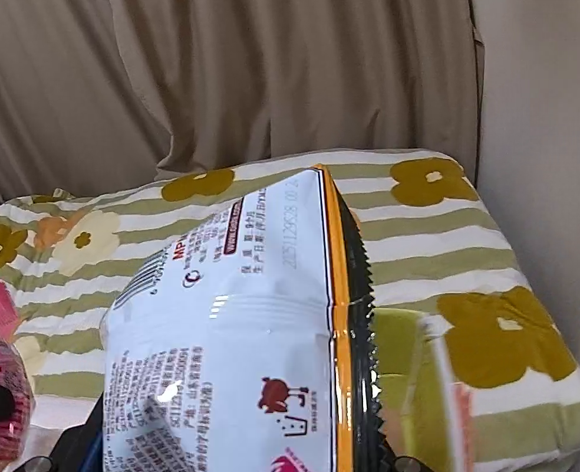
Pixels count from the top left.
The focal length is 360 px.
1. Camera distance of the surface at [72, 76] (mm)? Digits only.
1148
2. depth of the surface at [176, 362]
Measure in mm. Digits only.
70
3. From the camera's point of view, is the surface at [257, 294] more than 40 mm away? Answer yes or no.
yes
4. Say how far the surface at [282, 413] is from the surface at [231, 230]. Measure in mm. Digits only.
44
